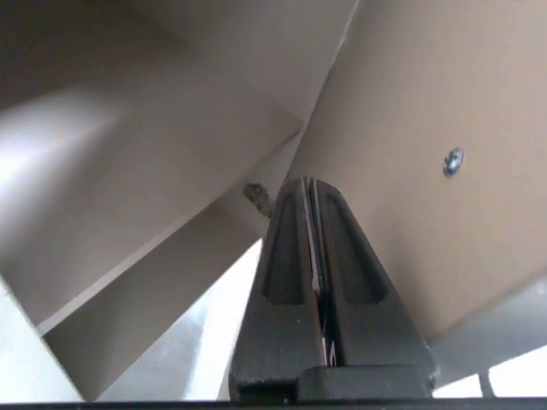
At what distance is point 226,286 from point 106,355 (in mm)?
286

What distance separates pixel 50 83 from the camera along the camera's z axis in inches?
16.83

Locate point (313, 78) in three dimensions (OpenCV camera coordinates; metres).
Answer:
(0.047, -0.148, 0.432)

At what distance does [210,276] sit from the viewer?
2.105 ft

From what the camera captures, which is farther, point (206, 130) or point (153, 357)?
point (153, 357)

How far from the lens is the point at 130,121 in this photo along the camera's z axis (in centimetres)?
42.4

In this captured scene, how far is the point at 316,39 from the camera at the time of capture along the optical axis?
404 mm

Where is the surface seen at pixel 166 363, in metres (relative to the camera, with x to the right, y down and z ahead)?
(-0.190, 0.284, 0.661)

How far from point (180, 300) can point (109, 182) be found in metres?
0.293

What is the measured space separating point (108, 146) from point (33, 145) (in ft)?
0.225

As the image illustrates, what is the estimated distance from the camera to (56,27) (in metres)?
0.493

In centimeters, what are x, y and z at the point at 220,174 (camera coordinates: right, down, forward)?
(-5.8, -3.3, 41.1)

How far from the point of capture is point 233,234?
2.305 ft

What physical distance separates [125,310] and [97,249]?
284 mm

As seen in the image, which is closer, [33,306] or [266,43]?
[33,306]

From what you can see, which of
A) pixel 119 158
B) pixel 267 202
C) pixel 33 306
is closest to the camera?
pixel 33 306

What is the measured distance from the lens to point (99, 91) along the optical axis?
0.439 m

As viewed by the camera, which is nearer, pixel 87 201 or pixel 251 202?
pixel 87 201

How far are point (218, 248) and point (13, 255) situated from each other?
0.392 meters

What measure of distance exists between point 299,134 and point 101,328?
0.396 meters

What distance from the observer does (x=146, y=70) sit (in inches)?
18.97

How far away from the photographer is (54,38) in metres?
0.478

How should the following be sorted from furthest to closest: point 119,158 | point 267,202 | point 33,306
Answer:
point 267,202, point 119,158, point 33,306
